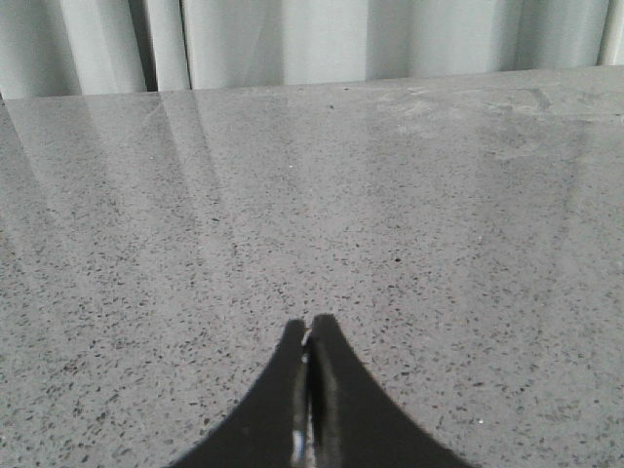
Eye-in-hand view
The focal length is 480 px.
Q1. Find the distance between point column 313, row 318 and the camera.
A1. 0.231 m

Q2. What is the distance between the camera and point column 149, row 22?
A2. 0.598 m

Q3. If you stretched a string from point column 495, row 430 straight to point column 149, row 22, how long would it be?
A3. 0.594 m

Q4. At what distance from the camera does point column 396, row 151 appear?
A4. 0.408 m

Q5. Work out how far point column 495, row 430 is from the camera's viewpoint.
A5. 0.174 m

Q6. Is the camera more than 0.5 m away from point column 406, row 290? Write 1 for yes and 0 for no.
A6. 0

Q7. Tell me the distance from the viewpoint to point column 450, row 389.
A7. 0.191 m

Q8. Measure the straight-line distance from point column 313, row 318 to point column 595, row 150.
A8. 0.291 m

